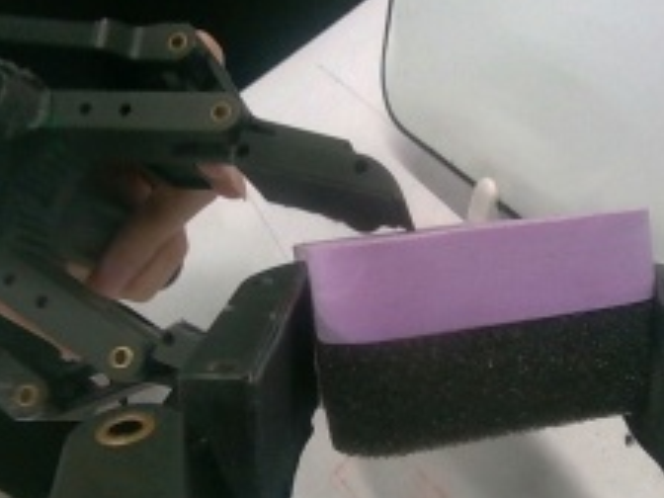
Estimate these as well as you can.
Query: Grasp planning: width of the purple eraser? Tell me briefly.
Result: 1.3 centimeters
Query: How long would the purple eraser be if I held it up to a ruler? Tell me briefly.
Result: Approximately 4.8 centimeters.
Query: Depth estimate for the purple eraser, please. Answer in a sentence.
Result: I'd estimate 8.6 centimeters.
